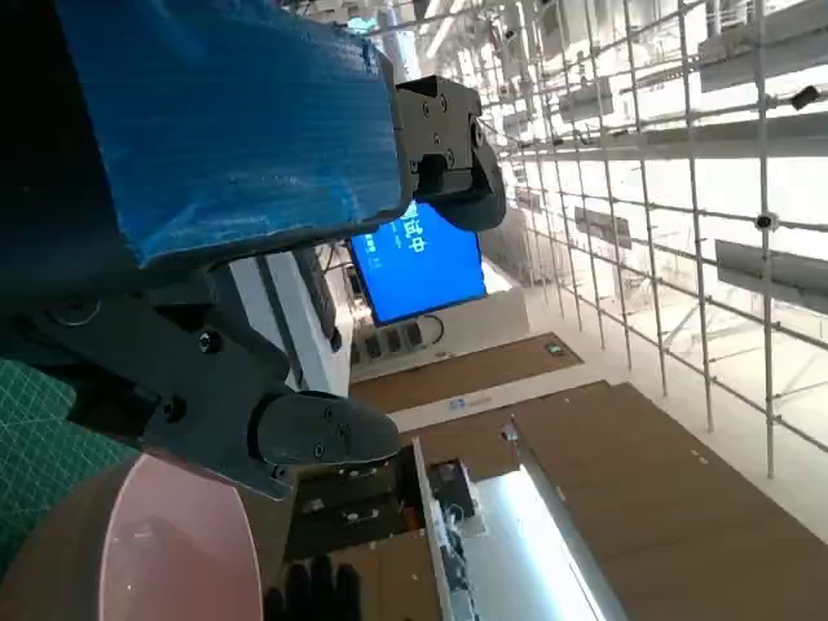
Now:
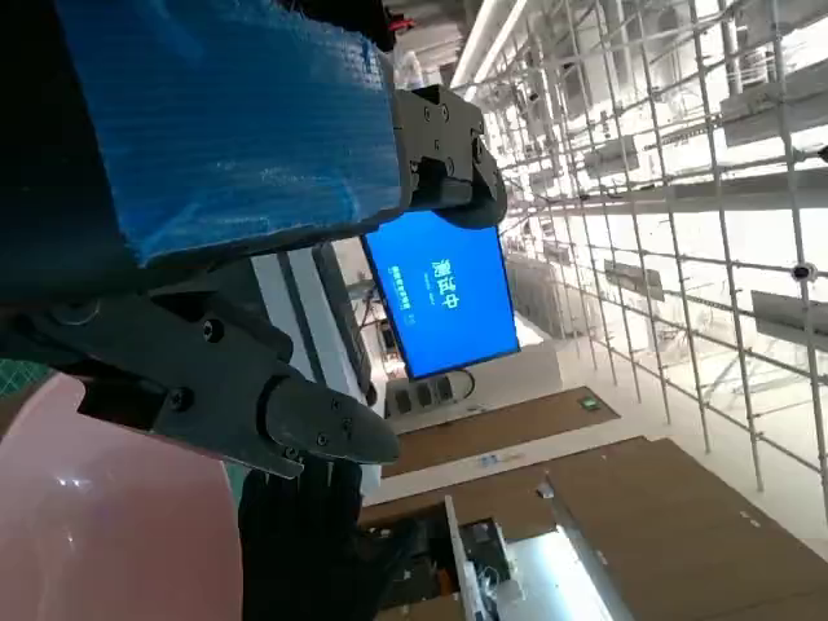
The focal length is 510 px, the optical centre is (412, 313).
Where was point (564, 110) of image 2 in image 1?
[540, 49]
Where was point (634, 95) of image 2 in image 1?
[612, 34]
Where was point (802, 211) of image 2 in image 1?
[770, 160]
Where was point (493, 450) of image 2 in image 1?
[461, 394]
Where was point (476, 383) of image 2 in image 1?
[445, 329]
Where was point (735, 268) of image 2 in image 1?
[701, 217]
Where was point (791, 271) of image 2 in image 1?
[754, 220]
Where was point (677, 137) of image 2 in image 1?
[653, 81]
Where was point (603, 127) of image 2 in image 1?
[579, 68]
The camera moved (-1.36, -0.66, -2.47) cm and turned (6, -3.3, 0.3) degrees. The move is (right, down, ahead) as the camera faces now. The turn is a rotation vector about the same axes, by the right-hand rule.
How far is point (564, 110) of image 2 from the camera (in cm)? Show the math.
Match in image 1: (540, 49)
Lens distortion: small
Corrected for the turn = (540, 49) rotated by (-6, 3.3, -0.3) degrees = (564, 109)
Parallax in y = 109 − 110 = -1 px, too small to triangulate
Estimated depth ≈ 464.6 cm
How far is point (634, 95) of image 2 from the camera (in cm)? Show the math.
Match in image 1: (612, 34)
Lens distortion: small
Corrected for the turn = (612, 34) rotated by (-6, 3.3, -0.3) degrees = (634, 93)
Parallax in y = 93 − 95 = -2 px, too small to triangulate
Estimated depth ≈ 369.0 cm
